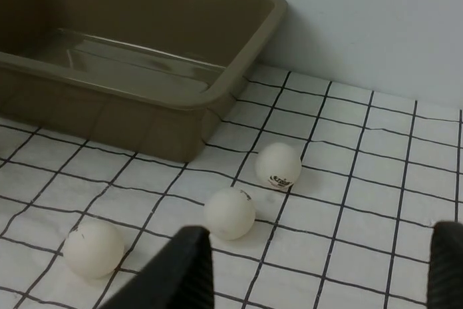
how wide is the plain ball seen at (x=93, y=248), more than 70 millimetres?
nope
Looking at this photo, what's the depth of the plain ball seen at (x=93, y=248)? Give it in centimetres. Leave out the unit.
42.5
